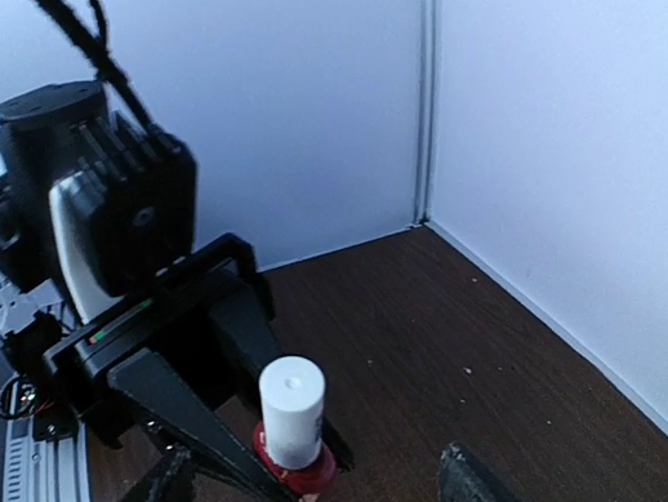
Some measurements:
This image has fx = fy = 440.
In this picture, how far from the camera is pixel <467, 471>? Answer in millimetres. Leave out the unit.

79

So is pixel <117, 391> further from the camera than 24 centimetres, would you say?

No.

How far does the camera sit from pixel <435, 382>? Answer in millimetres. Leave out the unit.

571

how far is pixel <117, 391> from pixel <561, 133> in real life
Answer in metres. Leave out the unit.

0.646

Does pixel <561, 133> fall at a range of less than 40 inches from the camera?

Yes.

